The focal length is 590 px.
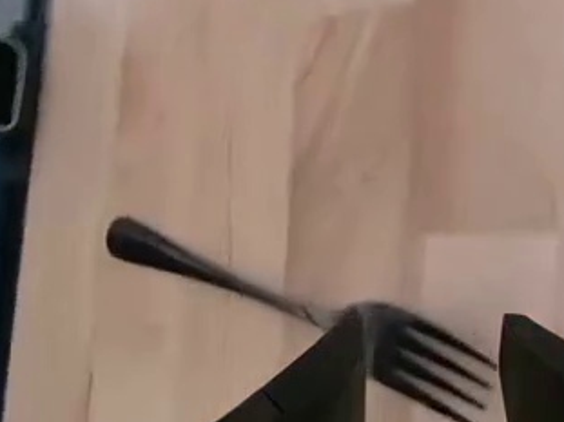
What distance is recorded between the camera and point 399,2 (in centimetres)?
19.7

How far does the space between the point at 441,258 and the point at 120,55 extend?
0.175 metres

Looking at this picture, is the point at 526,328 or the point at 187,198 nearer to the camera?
the point at 526,328

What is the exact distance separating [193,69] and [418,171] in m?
0.110

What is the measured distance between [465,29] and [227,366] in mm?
141

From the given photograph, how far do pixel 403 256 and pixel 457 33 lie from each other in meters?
0.073

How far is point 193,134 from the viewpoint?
243 mm

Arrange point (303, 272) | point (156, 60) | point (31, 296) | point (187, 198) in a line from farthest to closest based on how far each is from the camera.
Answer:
1. point (31, 296)
2. point (156, 60)
3. point (187, 198)
4. point (303, 272)

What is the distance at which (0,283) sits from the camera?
11.84 inches

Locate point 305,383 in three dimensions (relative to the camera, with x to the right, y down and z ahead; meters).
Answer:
(0.003, 0.022, 0.076)

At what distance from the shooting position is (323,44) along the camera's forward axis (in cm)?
21.3

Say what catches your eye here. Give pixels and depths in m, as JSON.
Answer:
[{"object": "fork", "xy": [263, 296], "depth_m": 0.210}]

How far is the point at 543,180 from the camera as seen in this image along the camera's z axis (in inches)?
6.29

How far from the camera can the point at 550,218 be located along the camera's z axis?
0.515 ft

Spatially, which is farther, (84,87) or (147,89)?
(84,87)

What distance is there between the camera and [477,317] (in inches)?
6.47

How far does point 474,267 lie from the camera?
0.550ft

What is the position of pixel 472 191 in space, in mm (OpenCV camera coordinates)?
(58, -6, 172)
